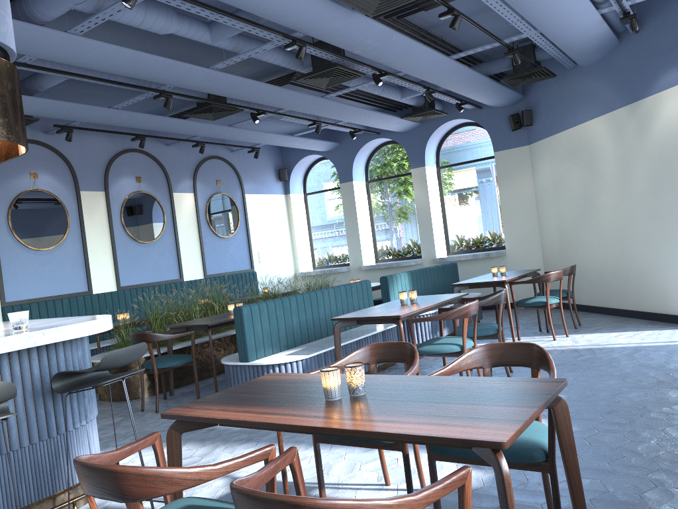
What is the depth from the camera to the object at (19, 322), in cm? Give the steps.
Opposite edges: (7, 315), (29, 315)
Physical size parallel to the image plane ≈ 12.4 cm
Size in pixels = 29 - 7 = 22 px
Focal length ≈ 590 px
Distance from the camera = focal length × physical size / size in pixels = 590 × 12.4 / 22 = 332.5 cm
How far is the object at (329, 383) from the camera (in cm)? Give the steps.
Opposite edges: (329, 367), (334, 400)
Physical size parallel to the image plane ≈ 13.3 cm
Size in pixels = √((334 - 329)² + (400 - 367)²) = 33 px
Distance from the camera = focal length × physical size / size in pixels = 590 × 13.3 / 33 = 237.8 cm
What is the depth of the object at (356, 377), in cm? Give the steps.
Opposite edges: (353, 362), (357, 396)
Physical size parallel to the image plane ≈ 13.3 cm
Size in pixels = √((357 - 353)² + (396 - 362)²) = 34 px
Distance from the camera = focal length × physical size / size in pixels = 590 × 13.3 / 34 = 230.8 cm
